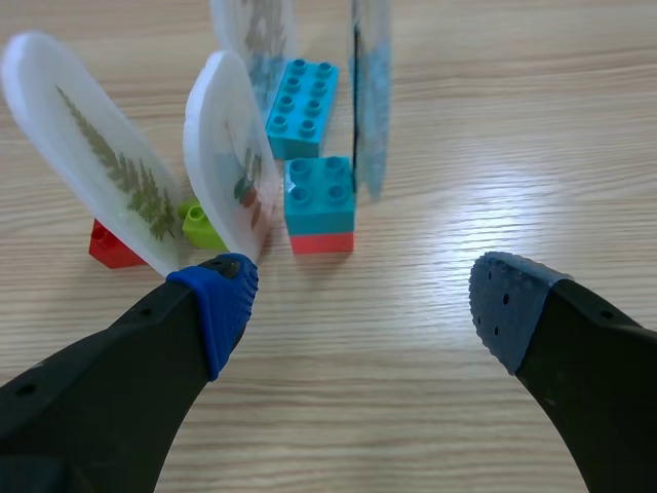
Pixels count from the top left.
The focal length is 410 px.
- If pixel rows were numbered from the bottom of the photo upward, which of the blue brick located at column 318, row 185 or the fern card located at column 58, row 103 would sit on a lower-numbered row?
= the blue brick
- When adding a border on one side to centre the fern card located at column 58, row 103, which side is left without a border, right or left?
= right
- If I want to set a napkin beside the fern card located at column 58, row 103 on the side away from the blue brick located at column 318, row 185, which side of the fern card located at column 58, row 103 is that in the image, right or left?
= left
